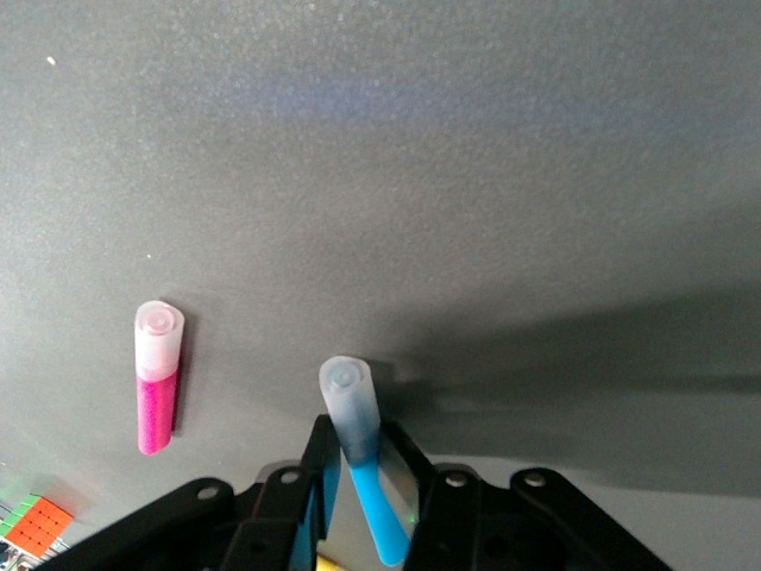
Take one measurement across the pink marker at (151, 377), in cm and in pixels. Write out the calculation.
Actual size ~ 1.4 cm
Endpoints: (137, 377), (176, 377)
Size in pixels = 176 - 137 = 39 px
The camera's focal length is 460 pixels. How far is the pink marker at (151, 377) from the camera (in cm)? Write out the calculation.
Depth = focal length * actual size / size in pixels = 460 * 1.4 / 39 = 16.5 cm
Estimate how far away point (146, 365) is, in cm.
16.7
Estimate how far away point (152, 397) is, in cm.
18.4
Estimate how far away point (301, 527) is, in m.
0.10
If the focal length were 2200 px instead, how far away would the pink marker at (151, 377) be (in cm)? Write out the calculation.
Depth = focal length * actual size / size in pixels = 2200 * 1.4 / 39 = 79.0 cm
